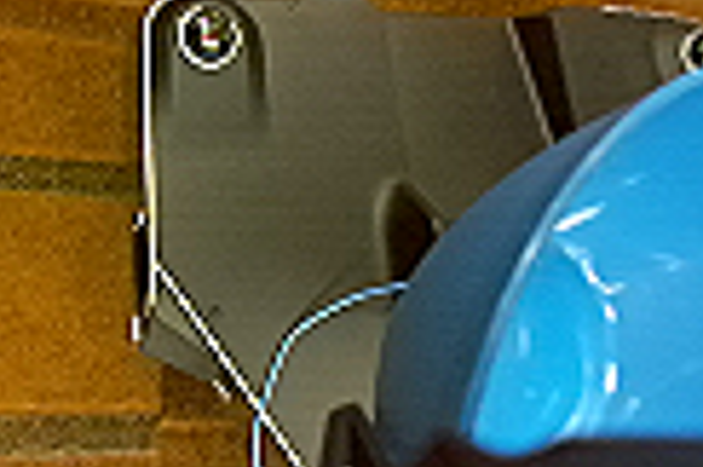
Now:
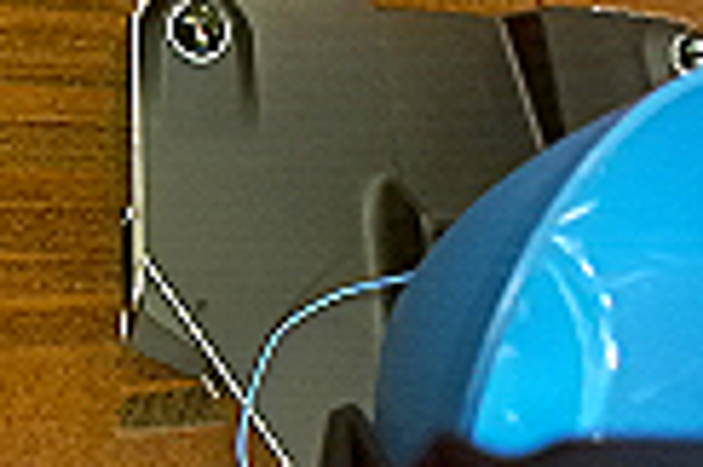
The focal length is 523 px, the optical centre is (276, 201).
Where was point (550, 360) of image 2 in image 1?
moved
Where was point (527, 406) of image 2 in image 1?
moved
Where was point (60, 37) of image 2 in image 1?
out of view
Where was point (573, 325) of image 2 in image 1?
moved
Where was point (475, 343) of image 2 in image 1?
on the gripper
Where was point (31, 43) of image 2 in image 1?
out of view
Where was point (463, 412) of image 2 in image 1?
on the gripper
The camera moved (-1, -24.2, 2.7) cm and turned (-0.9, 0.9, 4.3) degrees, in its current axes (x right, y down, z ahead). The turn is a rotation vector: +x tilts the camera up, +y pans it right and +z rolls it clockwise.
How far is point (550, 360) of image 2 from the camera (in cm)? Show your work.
In image 1: it moved, so can't triangulate
Depth ≈ 16.4 cm
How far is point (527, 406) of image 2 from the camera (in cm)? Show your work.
In image 1: it moved, so can't triangulate
Depth ≈ 16.0 cm
